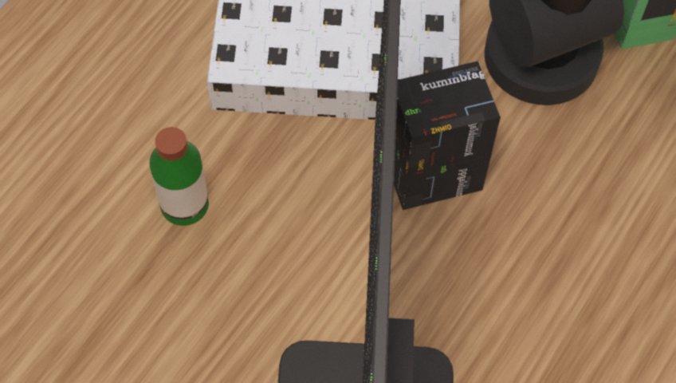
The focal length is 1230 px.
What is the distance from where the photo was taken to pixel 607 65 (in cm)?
137.4

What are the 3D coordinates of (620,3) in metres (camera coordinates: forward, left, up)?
(1.262, -0.290, 0.193)

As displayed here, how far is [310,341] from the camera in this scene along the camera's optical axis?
120.7 centimetres

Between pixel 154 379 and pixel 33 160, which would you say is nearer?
pixel 154 379

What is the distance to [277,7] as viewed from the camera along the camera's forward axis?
133.7 cm

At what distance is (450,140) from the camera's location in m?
1.181

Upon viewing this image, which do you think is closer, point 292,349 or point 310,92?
point 292,349

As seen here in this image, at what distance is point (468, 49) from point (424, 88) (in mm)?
220

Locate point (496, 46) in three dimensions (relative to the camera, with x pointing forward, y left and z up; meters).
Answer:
(1.343, -0.173, 0.158)

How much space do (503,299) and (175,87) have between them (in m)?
0.428

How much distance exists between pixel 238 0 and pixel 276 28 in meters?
0.056

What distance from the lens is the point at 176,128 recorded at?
3.861 feet

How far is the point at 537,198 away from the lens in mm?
1295

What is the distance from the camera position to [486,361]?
121.0 centimetres

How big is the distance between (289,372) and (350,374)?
59 millimetres

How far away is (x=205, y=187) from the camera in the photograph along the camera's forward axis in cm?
125.0

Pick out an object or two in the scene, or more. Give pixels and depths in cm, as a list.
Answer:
- box [443,135]: 116.7 cm

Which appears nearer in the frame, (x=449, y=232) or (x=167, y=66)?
(x=449, y=232)
